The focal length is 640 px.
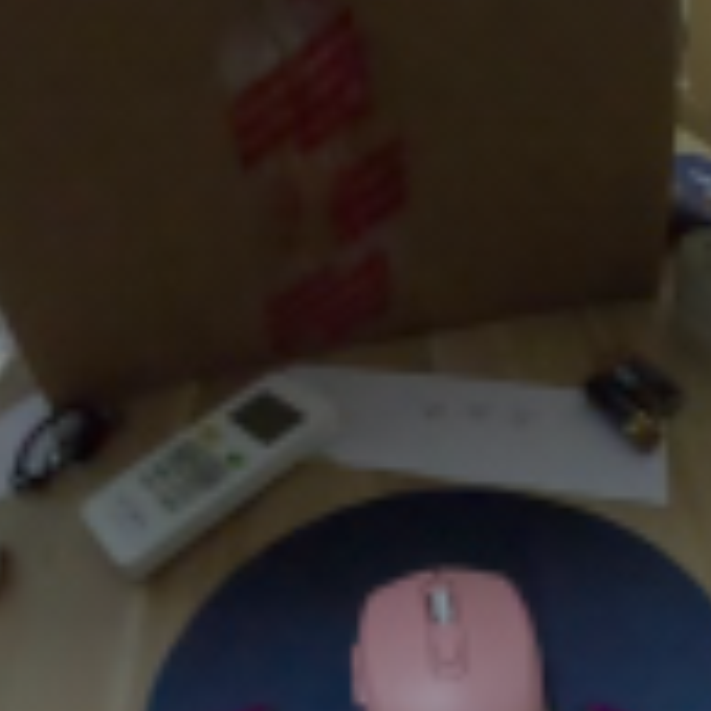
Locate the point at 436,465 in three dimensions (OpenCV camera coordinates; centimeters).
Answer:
(3.9, 5.2, 30.4)

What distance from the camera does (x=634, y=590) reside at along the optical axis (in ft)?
0.734

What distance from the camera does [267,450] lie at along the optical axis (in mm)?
306

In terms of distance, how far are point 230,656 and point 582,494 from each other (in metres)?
0.170

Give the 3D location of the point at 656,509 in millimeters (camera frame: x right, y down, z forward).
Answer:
(135, 66, 260)

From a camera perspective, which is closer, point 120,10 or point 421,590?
point 421,590

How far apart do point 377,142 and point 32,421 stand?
282 mm

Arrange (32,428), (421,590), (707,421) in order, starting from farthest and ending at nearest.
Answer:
1. (32,428)
2. (707,421)
3. (421,590)

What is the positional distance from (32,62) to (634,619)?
14.65 inches

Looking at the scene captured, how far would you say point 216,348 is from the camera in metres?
0.383

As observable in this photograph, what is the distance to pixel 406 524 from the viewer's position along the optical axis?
271 mm

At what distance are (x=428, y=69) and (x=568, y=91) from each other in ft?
0.257

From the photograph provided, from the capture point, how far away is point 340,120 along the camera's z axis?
1.025ft

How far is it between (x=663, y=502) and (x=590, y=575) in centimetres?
5.9

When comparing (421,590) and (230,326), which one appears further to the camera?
(230,326)

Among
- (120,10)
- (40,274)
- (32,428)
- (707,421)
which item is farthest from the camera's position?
(32,428)

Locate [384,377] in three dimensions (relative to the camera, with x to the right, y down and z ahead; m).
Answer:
(0.017, 0.012, 0.369)

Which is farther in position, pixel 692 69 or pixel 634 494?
pixel 692 69

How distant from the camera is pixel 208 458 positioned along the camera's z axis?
1.010ft

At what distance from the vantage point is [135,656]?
238 millimetres

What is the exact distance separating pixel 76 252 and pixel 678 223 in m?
0.422

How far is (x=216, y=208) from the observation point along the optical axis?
1.085 ft

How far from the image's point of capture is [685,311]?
359mm
